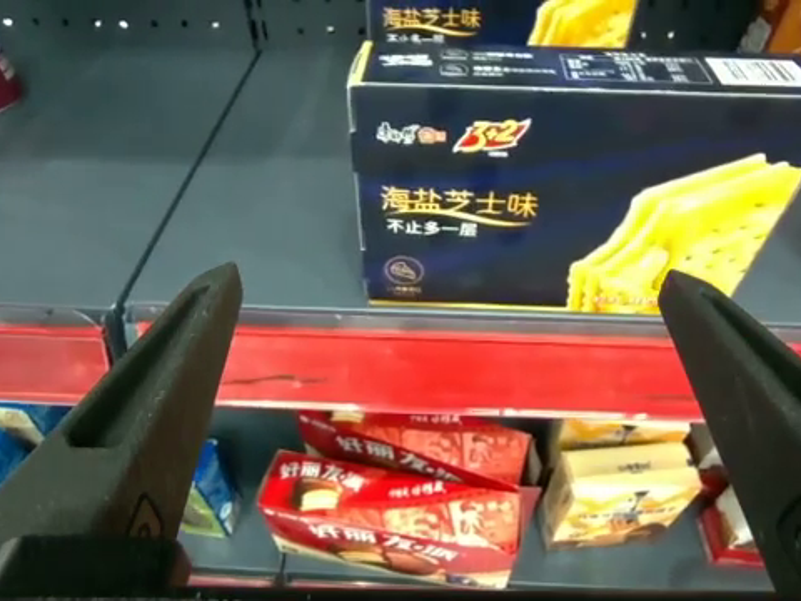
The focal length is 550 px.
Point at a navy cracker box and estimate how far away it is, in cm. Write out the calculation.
Position in the image: (573, 172)
Edges: (356, 172), (796, 188)
Apparent size = √((796 − 356)² + (188 − 172)²) = 440 px
Actual size ≈ 15.2 cm
Depth = focal length × actual size / apparent size = 550 × 15.2 / 440 = 19.0 cm
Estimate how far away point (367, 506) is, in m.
0.47
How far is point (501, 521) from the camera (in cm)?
46.5
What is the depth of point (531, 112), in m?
0.17
